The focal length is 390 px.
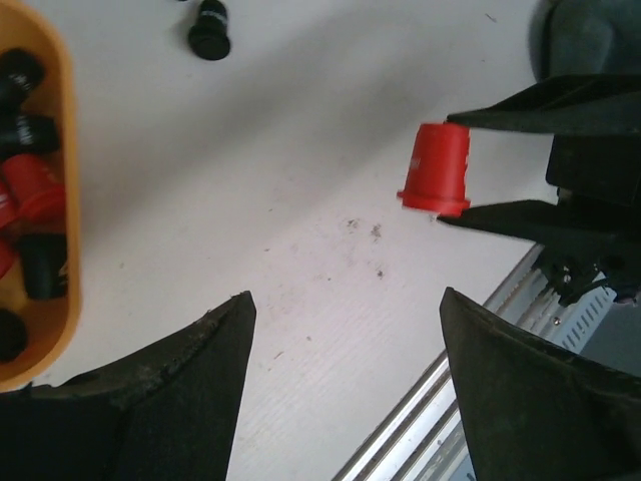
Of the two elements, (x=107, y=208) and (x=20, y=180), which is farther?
(x=107, y=208)

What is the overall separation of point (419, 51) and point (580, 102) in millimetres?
280

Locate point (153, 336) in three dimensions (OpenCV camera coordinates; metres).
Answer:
(-0.133, 0.075, 0.311)

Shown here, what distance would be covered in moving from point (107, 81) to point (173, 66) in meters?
0.06

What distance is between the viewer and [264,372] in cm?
33.8

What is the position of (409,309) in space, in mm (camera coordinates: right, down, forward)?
(88, 67, 391)

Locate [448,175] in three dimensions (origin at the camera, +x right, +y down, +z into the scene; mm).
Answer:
(60, -31, 186)

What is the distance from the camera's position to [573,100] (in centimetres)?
18.4

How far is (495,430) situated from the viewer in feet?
0.32

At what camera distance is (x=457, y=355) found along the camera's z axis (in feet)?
0.41

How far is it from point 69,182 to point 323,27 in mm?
278

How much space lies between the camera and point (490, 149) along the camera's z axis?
445mm

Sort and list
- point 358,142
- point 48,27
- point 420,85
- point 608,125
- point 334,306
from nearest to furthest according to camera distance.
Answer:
point 608,125, point 48,27, point 334,306, point 358,142, point 420,85

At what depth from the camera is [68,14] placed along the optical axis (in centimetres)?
31.1

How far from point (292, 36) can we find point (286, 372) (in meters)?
0.31

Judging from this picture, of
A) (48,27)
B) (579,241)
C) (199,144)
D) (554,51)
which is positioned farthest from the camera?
(554,51)

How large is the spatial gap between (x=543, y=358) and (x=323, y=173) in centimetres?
30.7

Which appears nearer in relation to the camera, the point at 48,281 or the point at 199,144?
the point at 48,281

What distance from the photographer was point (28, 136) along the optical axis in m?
0.27

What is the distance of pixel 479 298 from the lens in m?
0.42

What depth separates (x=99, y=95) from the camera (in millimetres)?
313

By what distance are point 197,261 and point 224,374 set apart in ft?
0.75
